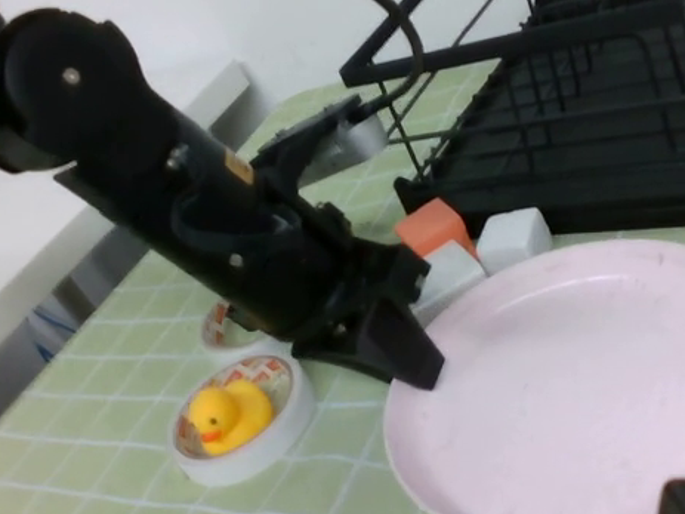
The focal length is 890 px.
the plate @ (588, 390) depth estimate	0.433 meters.
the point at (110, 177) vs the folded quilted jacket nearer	Folded quilted jacket not found.
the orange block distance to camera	0.536 meters.
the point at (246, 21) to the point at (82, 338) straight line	0.424 meters.
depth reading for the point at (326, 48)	0.939 meters.
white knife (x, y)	No white knife visible.
